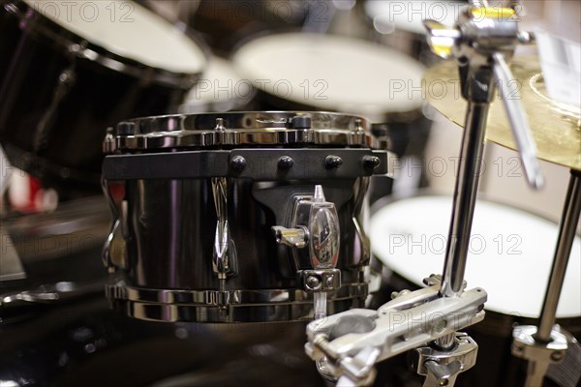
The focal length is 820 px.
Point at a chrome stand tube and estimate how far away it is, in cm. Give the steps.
Location: (465, 200)
Opposite edges: (449, 295), (478, 104)
Size in the image = sqrt((478 - 449)**2 + (295 - 104)**2) = 193 px
Real size ~ 16.5 cm
Distance = focal length * real size / size in the image = 820 * 16.5 / 193 = 70.1 cm
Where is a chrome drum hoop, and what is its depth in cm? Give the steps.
Location: (241, 131)
Opposite edges: (107, 134), (369, 127)
Size in the image = sqrt((369 - 107)**2 + (134 - 127)**2) = 262 px
Real size ~ 25.6 cm
Distance = focal length * real size / size in the image = 820 * 25.6 / 262 = 80.1 cm
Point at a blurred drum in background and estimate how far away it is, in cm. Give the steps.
Location: (343, 85)
Opposite edges: (244, 44), (430, 124)
Size in the image = sqrt((430 - 244)**2 + (124 - 44)**2) = 202 px
Real size ~ 39.3 cm
Distance = focal length * real size / size in the image = 820 * 39.3 / 202 = 159.5 cm
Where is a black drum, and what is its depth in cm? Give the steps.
Location: (240, 215)
Opposite edges: (112, 230), (385, 172)
Size in the image = sqrt((385 - 112)**2 + (230 - 172)**2) = 279 px
Real size ~ 27.3 cm
Distance = focal length * real size / size in the image = 820 * 27.3 / 279 = 80.2 cm
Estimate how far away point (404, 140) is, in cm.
157.5
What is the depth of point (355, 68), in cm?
167.5
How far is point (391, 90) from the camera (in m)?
1.577
